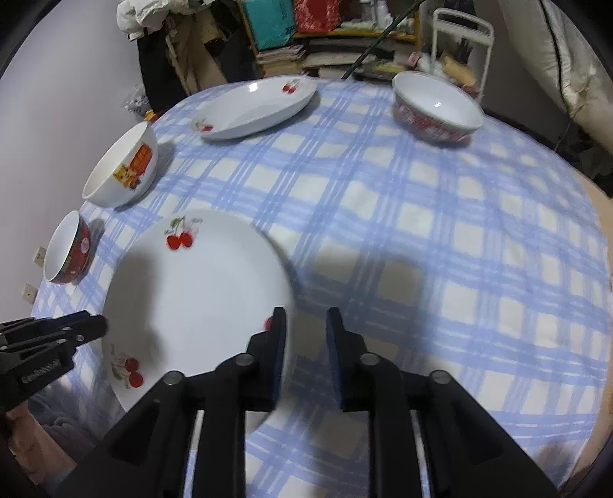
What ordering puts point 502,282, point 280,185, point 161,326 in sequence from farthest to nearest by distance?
1. point 280,185
2. point 161,326
3. point 502,282

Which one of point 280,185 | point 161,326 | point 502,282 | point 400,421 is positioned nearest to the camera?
point 400,421

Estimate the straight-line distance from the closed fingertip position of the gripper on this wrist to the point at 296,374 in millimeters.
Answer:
47

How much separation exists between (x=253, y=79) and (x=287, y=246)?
1.11 meters

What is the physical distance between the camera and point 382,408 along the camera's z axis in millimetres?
55

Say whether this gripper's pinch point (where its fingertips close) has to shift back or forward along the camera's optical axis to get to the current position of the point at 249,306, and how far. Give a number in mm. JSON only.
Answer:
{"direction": "forward", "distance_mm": 34}

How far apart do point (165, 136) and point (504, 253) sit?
1.637ft

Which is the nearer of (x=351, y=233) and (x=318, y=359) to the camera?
(x=318, y=359)

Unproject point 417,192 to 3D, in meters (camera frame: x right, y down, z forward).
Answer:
(0.099, -0.054, 0.190)

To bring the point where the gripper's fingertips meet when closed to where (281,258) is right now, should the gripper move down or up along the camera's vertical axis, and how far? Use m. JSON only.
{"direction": "up", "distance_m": 0.033}

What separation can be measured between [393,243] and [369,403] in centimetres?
13.2

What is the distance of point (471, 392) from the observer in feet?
0.37

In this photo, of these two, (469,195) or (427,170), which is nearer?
(469,195)

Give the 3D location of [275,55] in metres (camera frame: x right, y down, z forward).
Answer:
(-0.126, -0.829, 0.724)

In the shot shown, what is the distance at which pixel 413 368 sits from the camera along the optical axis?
5.20 inches

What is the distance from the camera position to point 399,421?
0.161ft

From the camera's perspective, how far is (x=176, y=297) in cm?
17.8

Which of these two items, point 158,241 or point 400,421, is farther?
point 158,241

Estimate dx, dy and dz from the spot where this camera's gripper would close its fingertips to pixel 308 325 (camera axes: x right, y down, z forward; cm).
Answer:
(0.1, 1.2, 2.9)

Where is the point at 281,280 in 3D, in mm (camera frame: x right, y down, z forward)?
(-15, 16, 140)

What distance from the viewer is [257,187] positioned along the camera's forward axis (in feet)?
0.72

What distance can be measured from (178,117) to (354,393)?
50.3 centimetres

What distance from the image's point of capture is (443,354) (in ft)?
0.43

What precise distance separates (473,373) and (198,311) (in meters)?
0.21

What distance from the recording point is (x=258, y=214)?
206 mm

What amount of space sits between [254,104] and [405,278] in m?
0.34

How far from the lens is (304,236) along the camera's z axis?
18.7 centimetres
